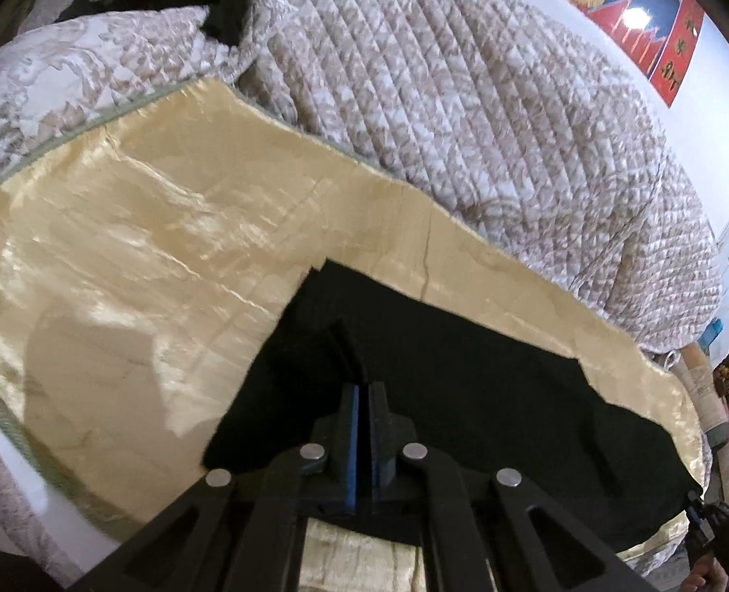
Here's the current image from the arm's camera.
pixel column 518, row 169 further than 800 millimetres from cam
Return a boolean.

false

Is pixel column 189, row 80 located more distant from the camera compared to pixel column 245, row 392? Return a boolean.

true

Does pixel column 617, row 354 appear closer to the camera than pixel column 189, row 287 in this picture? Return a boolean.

false

